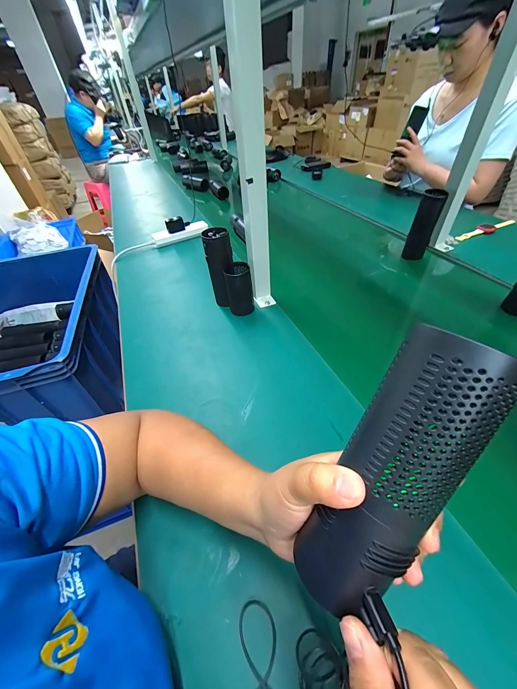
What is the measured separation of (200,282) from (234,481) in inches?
22.46

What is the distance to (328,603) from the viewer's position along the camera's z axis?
0.499ft

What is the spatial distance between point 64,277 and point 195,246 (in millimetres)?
456

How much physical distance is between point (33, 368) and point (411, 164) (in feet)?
4.338

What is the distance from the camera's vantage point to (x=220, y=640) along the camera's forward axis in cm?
25.6

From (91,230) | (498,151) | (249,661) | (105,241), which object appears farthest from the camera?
(91,230)

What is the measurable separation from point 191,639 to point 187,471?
15.9cm

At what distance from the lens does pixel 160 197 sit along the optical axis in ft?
4.059

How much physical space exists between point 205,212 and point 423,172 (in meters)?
0.946

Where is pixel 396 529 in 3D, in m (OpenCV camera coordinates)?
(0.069, 0.092, 0.135)

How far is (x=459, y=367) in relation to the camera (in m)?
0.119

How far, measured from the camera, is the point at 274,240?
160.8cm

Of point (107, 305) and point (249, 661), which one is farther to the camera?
point (107, 305)

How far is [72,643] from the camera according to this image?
173 millimetres

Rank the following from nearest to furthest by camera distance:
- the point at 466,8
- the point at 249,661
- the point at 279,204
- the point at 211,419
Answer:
the point at 249,661
the point at 211,419
the point at 466,8
the point at 279,204

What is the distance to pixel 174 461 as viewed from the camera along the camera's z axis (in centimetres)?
27.2

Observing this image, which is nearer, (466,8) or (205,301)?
(205,301)

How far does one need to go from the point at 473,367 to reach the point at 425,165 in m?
1.201

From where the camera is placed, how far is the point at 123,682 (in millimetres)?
181

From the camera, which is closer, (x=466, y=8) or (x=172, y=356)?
(x=172, y=356)

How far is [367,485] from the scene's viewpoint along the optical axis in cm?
13.9

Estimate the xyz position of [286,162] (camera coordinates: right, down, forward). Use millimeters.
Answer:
(174, -1122, 1671)

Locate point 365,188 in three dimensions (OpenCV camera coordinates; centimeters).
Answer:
(48.4, -70.7, 122.3)
